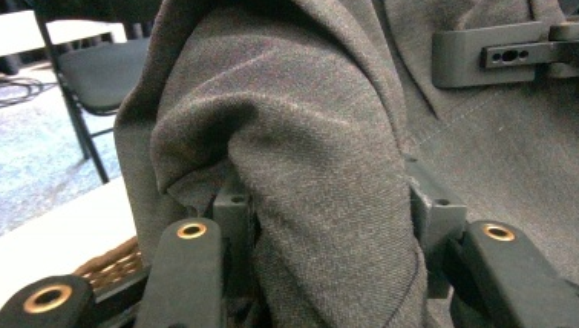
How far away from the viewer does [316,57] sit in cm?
7.5

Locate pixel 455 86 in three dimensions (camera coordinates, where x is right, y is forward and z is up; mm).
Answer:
(76, 151, 35)

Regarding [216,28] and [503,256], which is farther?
[216,28]

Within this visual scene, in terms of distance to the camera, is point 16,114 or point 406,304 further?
point 16,114

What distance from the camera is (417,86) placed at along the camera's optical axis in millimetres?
165

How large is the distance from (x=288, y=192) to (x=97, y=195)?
1.565 feet

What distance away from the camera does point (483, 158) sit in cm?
15.5

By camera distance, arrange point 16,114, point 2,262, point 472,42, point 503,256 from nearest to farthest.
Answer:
1. point 503,256
2. point 472,42
3. point 2,262
4. point 16,114

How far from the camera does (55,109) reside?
1.589 metres

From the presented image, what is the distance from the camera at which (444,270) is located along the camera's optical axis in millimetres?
74

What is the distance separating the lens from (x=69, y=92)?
93.2cm

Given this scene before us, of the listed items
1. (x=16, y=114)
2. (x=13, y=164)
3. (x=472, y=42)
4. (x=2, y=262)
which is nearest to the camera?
(x=472, y=42)

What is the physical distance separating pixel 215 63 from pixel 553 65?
0.118 metres

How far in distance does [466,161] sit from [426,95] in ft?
0.122

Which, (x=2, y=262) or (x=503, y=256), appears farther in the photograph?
(x=2, y=262)

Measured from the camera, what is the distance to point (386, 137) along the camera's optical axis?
2.89 inches

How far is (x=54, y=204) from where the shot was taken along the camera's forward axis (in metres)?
1.190

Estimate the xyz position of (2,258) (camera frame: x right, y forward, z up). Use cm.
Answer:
(-33.1, 38.4, -10.9)

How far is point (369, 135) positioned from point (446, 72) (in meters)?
0.102

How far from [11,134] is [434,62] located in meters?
1.806

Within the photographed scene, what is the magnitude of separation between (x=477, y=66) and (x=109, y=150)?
1.517 meters

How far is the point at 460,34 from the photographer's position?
5.21 inches

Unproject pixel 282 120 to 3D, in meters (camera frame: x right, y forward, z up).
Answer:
(-0.001, 0.067, 0.009)
